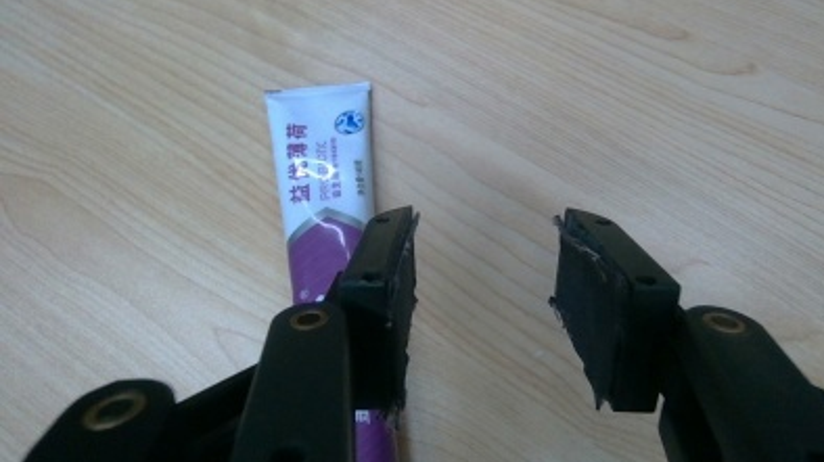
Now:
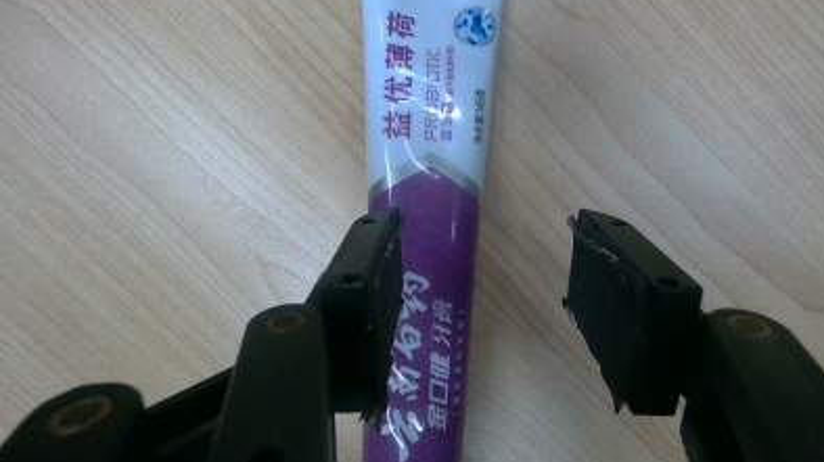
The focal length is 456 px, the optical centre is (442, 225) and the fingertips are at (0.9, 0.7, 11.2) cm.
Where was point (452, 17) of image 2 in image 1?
[333, 120]
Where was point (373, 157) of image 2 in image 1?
[286, 221]
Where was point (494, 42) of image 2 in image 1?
[365, 129]
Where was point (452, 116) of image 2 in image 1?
[339, 180]
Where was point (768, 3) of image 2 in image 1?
[554, 69]
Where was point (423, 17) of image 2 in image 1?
[312, 124]
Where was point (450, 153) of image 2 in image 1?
[341, 205]
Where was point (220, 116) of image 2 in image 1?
[177, 223]
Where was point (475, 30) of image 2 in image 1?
[350, 124]
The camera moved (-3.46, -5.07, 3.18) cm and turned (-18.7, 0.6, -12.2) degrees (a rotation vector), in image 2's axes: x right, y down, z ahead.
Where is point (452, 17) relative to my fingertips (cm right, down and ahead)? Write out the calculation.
In image 1: (333, 120)
Lens distortion: small
Without the rotation = (333, 120) rotated by (18.7, -0.6, 12.2) degrees = (357, -82)
Shift in y = -82 − 17 = -99 px
Pixels from centre = -82 − 225 = -307 px
Depth = (focal length × move down − pixels from centre × move ahead) ÷ shift = (456 × (-5.07) − (-307) × 3.18) ÷ (-99) = (-2311.92 − (-976.26)) ÷ (-99) = -1335.66 ÷ (-99) = 13.5 cm
Right of the camera = (x − centre x) × depth ÷ focal length = (452 − 442) × 13.5 ÷ 456 = 0.3 cm
Down from the camera = (y − centre y) × depth ÷ focal length = (17 − 225) × 13.5 ÷ 456 = -6.2 cm
Offset = (right, down, depth) − fingertips = (0.3, -6.2, 13.5) − (0.9, 0.7, 11.2) = (-0.6, -6.9, 2.3) cm
Between the fingers? no
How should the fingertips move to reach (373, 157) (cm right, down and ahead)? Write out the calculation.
In image 1: (286, 221)
Lens distortion: small
Without the rotation = (286, 221) rotated by (18.7, -0.6, 12.2) degrees = (291, 30)
Shift in y = 30 − 157 = -127 px
Pixels from centre = 30 − 225 = -195 px
Depth = (focal length × move down − pixels from centre × move ahead) ÷ shift = (456 × (-5.07) − (-195) × 3.18) ÷ (-127) = (-2311.92 − (-620.1)) ÷ (-127) = -1691.82 ÷ (-127) = 13.3 cm
Right of the camera = (x − centre x) × depth ÷ focal length = (373 − 442) × 13.3 ÷ 456 = -2.0 cm
Down from the camera = (y − centre y) × depth ÷ focal length = (157 − 225) × 13.3 ÷ 456 = -2.0 cm
Offset = (right, down, depth) − fingertips = (-2.0, -2.0, 13.3) − (0.9, 0.7, 11.2) = (-2.9, -2.7, 2.1) cm
Between the fingers? no
